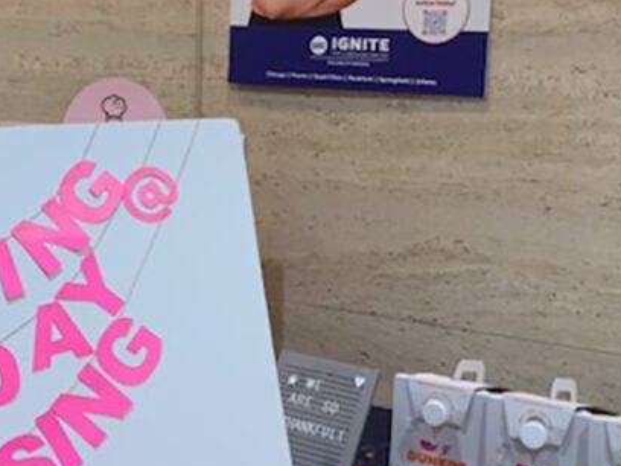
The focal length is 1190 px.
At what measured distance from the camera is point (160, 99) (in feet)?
9.46

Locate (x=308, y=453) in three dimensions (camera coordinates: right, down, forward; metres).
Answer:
(-0.01, 0.39, 2.15)

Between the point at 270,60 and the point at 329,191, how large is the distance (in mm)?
333

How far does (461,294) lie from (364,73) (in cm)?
53

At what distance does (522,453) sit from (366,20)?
1.04 m

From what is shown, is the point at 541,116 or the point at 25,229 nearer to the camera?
the point at 25,229

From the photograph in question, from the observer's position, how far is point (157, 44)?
2874mm

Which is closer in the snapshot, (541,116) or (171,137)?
(171,137)

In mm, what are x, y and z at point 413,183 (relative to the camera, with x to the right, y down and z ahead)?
(224, -110, 2650)

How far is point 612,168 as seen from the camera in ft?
8.04

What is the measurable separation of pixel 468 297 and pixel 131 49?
1022mm

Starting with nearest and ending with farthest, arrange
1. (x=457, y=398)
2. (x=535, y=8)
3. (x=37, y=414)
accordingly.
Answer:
(x=37, y=414)
(x=457, y=398)
(x=535, y=8)

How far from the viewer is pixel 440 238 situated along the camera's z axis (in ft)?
8.68

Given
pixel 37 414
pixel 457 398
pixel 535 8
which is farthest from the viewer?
pixel 535 8

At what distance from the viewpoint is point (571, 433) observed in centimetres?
200

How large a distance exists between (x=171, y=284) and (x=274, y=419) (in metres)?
0.24

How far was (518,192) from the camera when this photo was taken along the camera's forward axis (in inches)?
100

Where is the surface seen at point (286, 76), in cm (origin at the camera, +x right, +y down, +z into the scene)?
(-6, -36, 273)

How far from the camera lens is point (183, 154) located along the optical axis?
175 centimetres

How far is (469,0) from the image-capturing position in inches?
99.1

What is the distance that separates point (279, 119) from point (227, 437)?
4.25ft

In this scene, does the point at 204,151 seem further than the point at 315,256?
No

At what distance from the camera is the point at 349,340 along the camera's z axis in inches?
110
